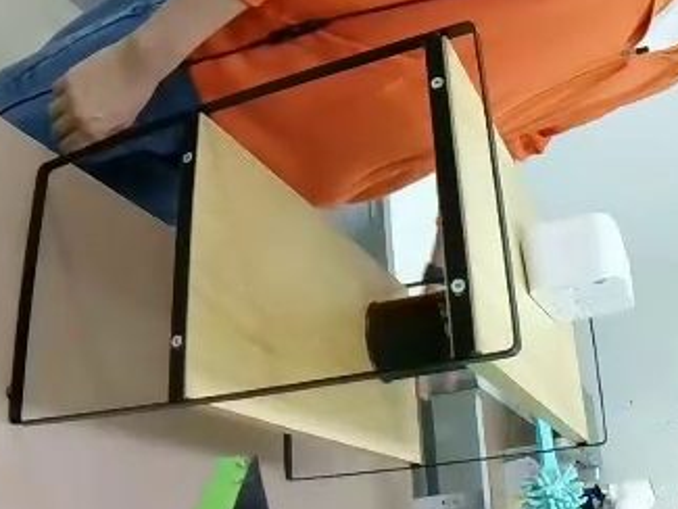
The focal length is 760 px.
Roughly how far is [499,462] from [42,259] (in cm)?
178.9

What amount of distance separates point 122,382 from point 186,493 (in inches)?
4.97

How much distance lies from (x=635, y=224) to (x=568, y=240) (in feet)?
9.611

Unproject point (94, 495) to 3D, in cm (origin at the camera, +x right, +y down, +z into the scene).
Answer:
(-19.7, 19.1, 56.5)

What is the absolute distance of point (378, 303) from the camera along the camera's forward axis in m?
0.741

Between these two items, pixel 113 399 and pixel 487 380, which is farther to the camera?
pixel 113 399

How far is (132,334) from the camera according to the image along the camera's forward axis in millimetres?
656

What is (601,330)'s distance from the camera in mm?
3682

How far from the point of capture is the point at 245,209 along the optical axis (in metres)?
0.553

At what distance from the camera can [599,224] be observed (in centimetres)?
55.1

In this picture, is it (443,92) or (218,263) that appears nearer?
(443,92)

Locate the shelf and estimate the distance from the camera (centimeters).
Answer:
(330, 282), 66.5 centimeters

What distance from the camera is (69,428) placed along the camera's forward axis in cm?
55.8

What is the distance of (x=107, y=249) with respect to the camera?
0.647 meters

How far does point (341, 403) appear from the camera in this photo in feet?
2.100

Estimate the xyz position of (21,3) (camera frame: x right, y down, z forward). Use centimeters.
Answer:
(-80.6, -62.7, 172.6)

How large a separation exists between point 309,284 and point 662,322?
10.981ft
